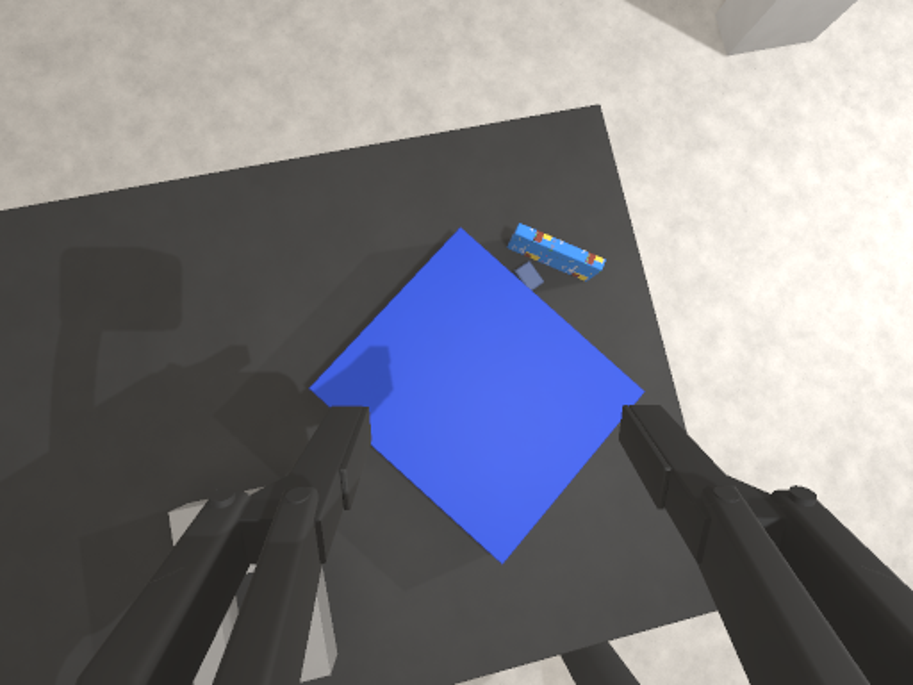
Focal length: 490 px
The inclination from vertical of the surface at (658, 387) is 90°.
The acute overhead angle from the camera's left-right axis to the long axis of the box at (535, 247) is 22°.
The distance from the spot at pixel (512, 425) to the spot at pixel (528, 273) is 16.6 cm.
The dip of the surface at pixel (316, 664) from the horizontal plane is 0°.
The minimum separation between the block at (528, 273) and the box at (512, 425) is 0.7 cm.
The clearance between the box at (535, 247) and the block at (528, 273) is 0.7 cm.
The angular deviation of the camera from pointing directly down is 7°.
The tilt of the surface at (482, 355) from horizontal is 0°.
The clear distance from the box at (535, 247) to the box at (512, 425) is 3.0 cm.
